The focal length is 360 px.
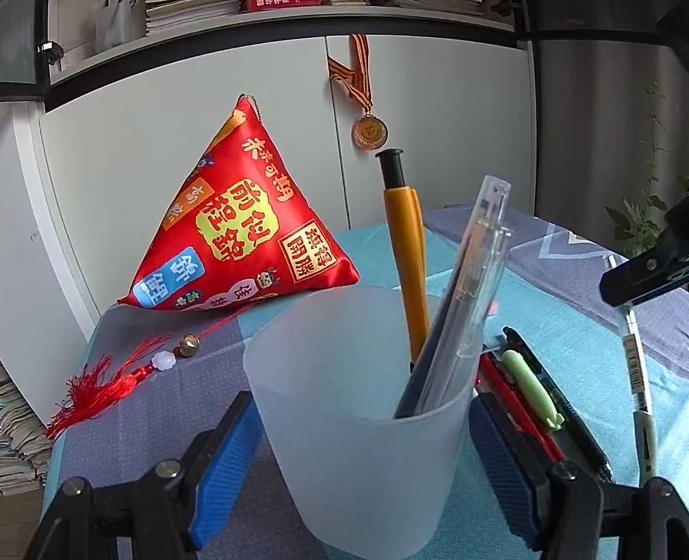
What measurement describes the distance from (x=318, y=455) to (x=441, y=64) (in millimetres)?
743

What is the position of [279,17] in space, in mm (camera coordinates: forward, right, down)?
(494, -122, -460)

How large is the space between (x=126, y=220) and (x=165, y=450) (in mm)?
474

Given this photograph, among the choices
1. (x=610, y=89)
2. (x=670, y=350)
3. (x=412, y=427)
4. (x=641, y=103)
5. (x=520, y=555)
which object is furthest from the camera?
(x=610, y=89)

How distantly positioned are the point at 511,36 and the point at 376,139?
49.5 cm

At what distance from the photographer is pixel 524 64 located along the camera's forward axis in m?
0.673

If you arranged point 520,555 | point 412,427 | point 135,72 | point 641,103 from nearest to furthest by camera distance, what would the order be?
point 412,427 < point 520,555 < point 135,72 < point 641,103

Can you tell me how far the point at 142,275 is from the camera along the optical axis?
9.28 inches

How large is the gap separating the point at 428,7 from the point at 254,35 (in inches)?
17.98

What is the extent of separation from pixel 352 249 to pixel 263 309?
0.457ft

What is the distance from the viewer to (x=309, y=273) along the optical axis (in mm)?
309

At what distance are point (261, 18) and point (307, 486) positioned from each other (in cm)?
65.8

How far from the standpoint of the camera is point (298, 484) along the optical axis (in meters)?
0.103

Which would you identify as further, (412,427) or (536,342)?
(536,342)

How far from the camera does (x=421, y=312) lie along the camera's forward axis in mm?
115

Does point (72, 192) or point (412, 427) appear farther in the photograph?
point (72, 192)

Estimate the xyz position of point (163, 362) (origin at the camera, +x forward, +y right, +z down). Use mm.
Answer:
(258, -148, 64)

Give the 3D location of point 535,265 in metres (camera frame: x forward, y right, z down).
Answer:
(0.321, 0.190, -0.017)

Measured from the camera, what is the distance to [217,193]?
26.3 centimetres

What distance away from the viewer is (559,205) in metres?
0.809

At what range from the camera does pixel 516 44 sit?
26.43 inches

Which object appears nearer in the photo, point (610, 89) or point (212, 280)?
point (212, 280)

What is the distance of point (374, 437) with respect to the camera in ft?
0.253
